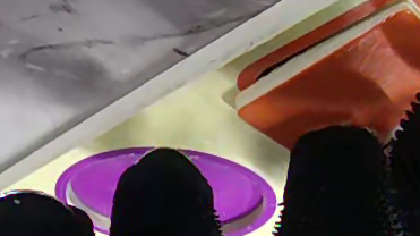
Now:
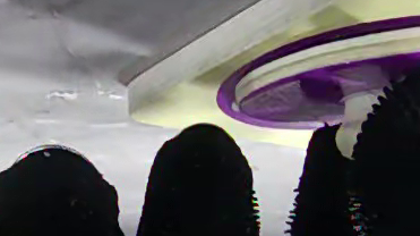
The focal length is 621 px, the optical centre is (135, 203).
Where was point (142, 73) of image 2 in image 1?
[2, 155]
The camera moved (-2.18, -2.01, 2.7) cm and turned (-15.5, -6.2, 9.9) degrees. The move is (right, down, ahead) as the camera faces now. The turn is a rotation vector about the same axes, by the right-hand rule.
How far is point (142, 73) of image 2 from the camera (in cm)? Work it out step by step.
Same point in image 1: (2, 155)
Lens distortion: small
Corrected for the turn = (2, 155) rotated by (15.5, 6.2, -9.9) degrees = (44, 1)
Disparity in x = 44 − 142 = -98 px
Pixels from centre = 44 − 135 = -91 px
Depth = (focal length × move right − pixels from centre × move ahead) ÷ disparity = (621 × (-2.18) − (-91) × 2.7) ÷ (-98) = (-1353.78 − (-245.7)) ÷ (-98) = -1108.08 ÷ (-98) = 11.3 cm
